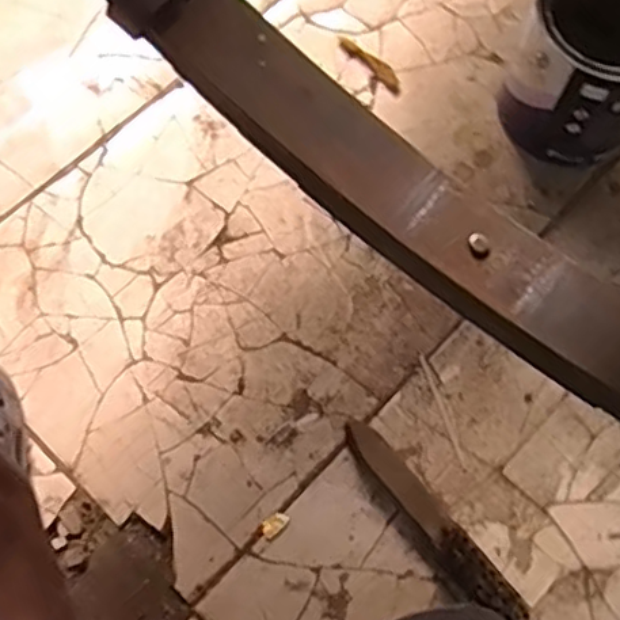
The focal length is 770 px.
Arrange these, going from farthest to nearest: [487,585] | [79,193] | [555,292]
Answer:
[79,193]
[487,585]
[555,292]

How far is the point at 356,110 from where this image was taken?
1.699 ft

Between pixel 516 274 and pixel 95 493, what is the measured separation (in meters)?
0.421

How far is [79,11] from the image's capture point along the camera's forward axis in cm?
87.2

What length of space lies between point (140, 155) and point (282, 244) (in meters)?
0.181

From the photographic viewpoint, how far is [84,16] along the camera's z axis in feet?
2.855

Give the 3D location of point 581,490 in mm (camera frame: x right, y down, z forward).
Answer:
(246, 164, 693)

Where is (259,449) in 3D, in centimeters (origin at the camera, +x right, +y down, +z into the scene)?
(-4.5, 12.7, 70.6)

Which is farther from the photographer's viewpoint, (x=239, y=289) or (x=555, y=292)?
(x=239, y=289)

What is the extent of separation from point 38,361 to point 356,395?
29.8 centimetres

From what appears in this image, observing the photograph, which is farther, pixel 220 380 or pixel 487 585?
pixel 220 380

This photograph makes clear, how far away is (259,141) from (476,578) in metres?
0.395

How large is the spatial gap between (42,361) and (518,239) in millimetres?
459

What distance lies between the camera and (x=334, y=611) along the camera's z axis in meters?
0.653

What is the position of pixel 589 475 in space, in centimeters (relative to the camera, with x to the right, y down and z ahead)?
(25.5, 15.1, 69.9)

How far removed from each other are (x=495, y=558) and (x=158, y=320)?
1.242 feet

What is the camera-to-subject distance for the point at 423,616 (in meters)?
0.633

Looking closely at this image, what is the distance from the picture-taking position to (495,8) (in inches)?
34.31

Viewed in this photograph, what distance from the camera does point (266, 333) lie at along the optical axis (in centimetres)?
74.8

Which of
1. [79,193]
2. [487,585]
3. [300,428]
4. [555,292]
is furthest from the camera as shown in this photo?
[79,193]

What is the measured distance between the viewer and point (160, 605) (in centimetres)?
66.0

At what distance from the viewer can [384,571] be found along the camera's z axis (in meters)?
0.666

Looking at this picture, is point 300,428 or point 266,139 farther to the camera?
point 300,428
